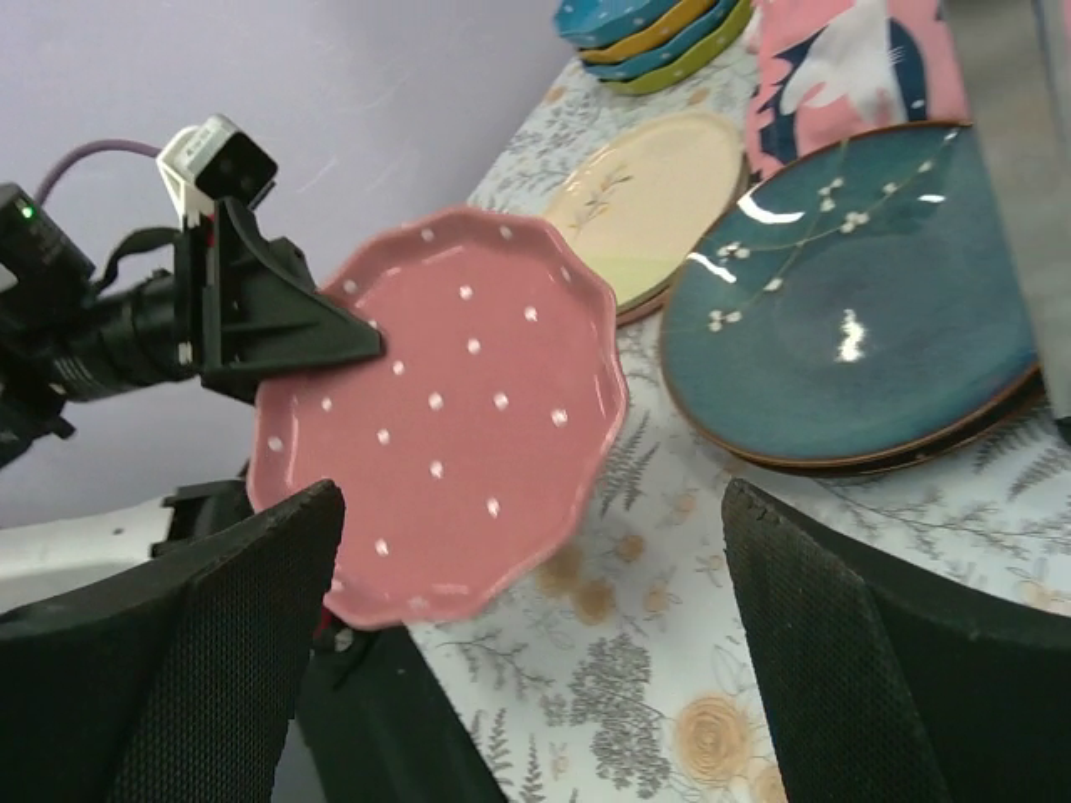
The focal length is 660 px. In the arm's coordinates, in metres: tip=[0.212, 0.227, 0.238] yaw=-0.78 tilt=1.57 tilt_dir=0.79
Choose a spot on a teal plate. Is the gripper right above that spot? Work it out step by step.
Teal plate: at (845, 322)
Going straight down, the gripper lands at: (868, 707)
Gap right in the picture ≈ 0.053 m (as if seen from straight overhead; perspective puts the point's pixel left of the landing spot)
Gap up in the picture ≈ 0.185 m
Picture right, in the arm's axes = (cos(yaw), sin(yaw)) = (cos(-0.78), sin(-0.78)) = (0.711, -0.703)
Picture up, in the arm's axes = (-sin(yaw), cos(yaw)) = (0.703, 0.711)
Move = gap right · picture right + gap up · picture up = 0.053 · (0.711, -0.703) + 0.185 · (0.703, 0.711) = (0.168, 0.094) m
New position = tip + move = (0.212, 0.227) + (0.168, 0.094) = (0.380, 0.321) m
Distance to move = √(0.168² + 0.094²) = 0.193 m
Lined up (within 0.02 m)? 0.193 ≥ 0.02, so no
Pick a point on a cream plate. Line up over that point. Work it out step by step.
Cream plate: at (645, 196)
Going straight down, the gripper lands at: (868, 707)
Gap right in the picture ≈ -0.045 m
Gap up in the picture ≈ 0.393 m
Picture right, in the arm's axes = (cos(yaw), sin(yaw)) = (cos(-0.78), sin(-0.78)) = (0.711, -0.703)
Picture up, in the arm's axes = (-sin(yaw), cos(yaw)) = (0.703, 0.711)
Move = gap right · picture right + gap up · picture up = -0.045 · (0.711, -0.703) + 0.393 · (0.703, 0.711) = (0.244, 0.311) m
New position = tip + move = (0.212, 0.227) + (0.244, 0.311) = (0.456, 0.538) m
Distance to move = √(0.244² + 0.311²) = 0.395 m
Lined up before the move (within 0.02 m)? 0.395 ≥ 0.02, so no
